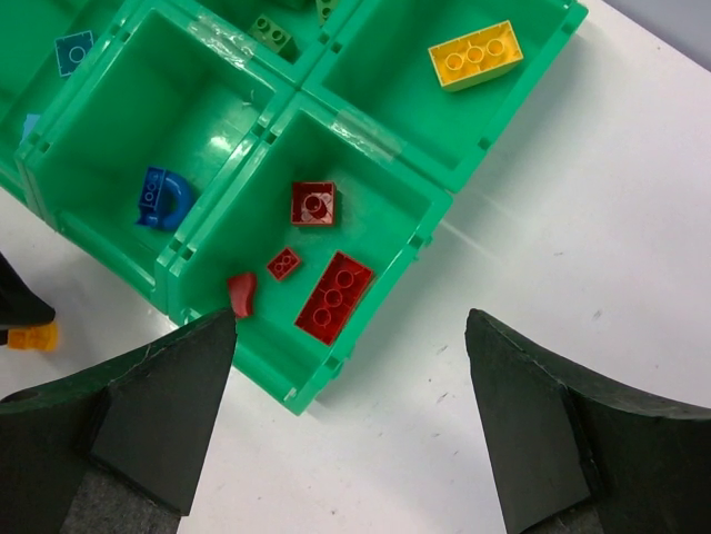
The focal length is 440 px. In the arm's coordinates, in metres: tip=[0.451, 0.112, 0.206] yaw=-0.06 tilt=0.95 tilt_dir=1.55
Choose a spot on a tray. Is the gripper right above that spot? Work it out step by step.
Tray: pixel (178, 99)
Going straight down, the gripper lands at: (368, 310)
Gap right in the picture: about -0.158 m
Gap up in the picture: about 0.166 m
Picture right, in the arm's axes = (cos(yaw), sin(yaw)) = (cos(-0.06), sin(-0.06)) = (0.998, -0.060)
Picture up, in the arm's axes = (-sin(yaw), cos(yaw)) = (0.060, 0.998)
Move = gap right * picture right + gap up * picture up = -0.158 * (0.998, -0.060) + 0.166 * (0.060, 0.998) = (-0.148, 0.175) m
Target = tip + move = (0.451, 0.112) + (-0.148, 0.175) = (0.303, 0.287) m
Length of the move = sqrt((-0.148)^2 + 0.175^2) = 0.229 m
Lined up (within 0.02 m)? 0.229 >= 0.02, so no
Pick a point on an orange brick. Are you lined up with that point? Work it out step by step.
Orange brick: pixel (31, 337)
Going straight down, the gripper lands at: (368, 310)
Gap right in the picture: about -0.273 m
Gap up in the picture: about -0.025 m
Picture right, in the arm's axes = (cos(yaw), sin(yaw)) = (cos(-0.06), sin(-0.06)) = (0.998, -0.060)
Picture up, in the arm's axes = (-sin(yaw), cos(yaw)) = (0.060, 0.998)
Move = gap right * picture right + gap up * picture up = -0.273 * (0.998, -0.060) + (-0.025) * (0.060, 0.998) = (-0.274, -0.009) m
Target = tip + move = (0.451, 0.112) + (-0.274, -0.009) = (0.177, 0.103) m
Length of the move = sqrt((-0.274)^2 + (-0.009)^2) = 0.274 m
Lined up (within 0.02 m)? 0.274 >= 0.02, so no
